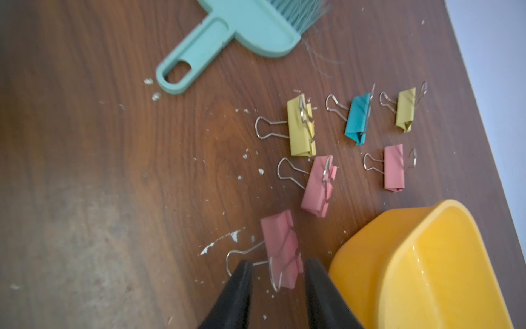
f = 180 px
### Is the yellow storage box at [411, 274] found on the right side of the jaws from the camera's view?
Yes

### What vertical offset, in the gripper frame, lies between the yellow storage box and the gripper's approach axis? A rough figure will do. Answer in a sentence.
Measured in the wrist cam image, the yellow storage box's vertical distance from the end effector's aim line is 13 cm down.

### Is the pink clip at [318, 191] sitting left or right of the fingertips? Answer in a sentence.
Compared with the jaws, the pink clip at [318, 191] is off to the right.

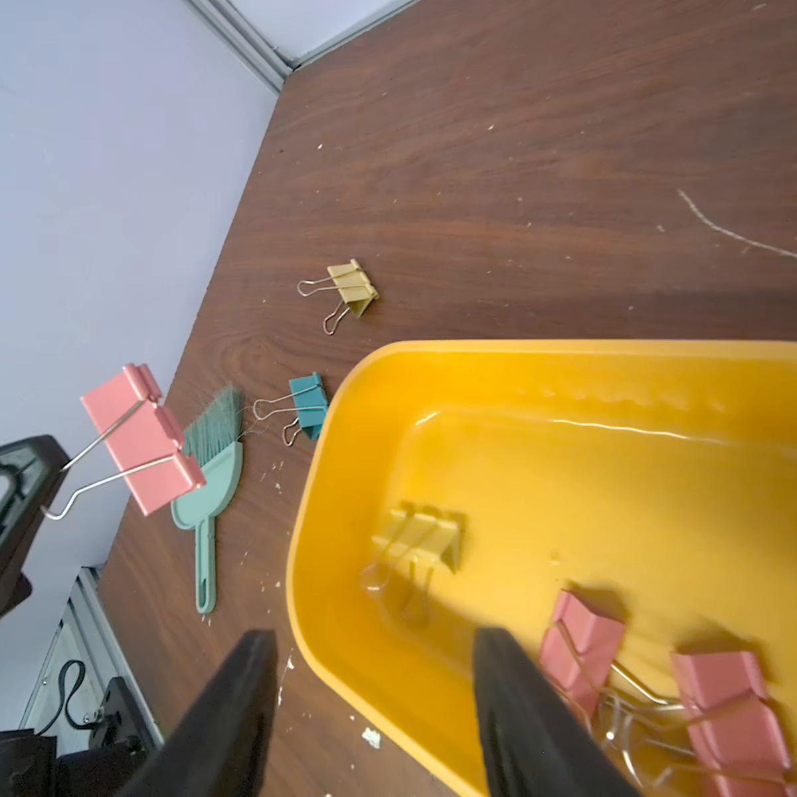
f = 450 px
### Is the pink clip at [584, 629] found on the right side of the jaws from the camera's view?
Yes

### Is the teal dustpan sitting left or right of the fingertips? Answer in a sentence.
Compared with the jaws, the teal dustpan is off to the left.

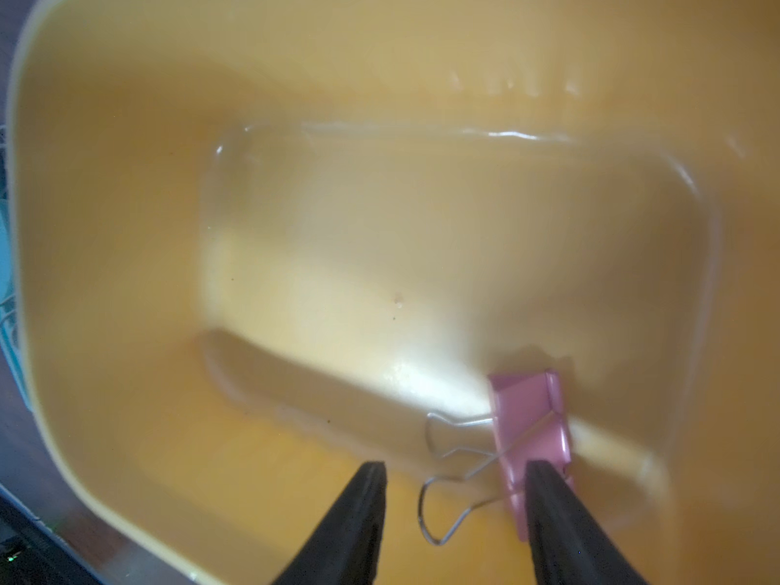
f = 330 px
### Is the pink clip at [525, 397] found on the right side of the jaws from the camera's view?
Yes

